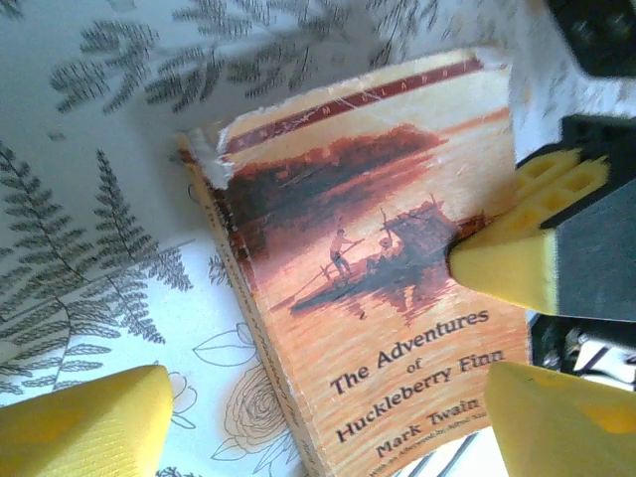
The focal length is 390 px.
distance camera the Huckleberry Finn paperback near (368, 268)
Options: 89 millimetres | 225 millimetres | 55 millimetres | 141 millimetres
141 millimetres
What's the camera's distance to the surface at (456, 100)?
Options: 76 millimetres | 45 millimetres | 222 millimetres | 130 millimetres
130 millimetres
320 millimetres — is the surface at (613, 256) closer than that to the camera?
Options: Yes | No
Yes
What's the depth to the surface at (278, 64)?
Options: 282 millimetres | 135 millimetres
135 millimetres
How far does the surface at (501, 371) lie from the point of view of this shot?
Options: 161 millimetres | 87 millimetres
87 millimetres
depth check: the surface at (140, 70) beyond the surface at (547, 321)?
Options: No | Yes
No
Estimate depth: the surface at (215, 341).
Options: 71 millimetres | 37 millimetres | 267 millimetres | 138 millimetres
138 millimetres
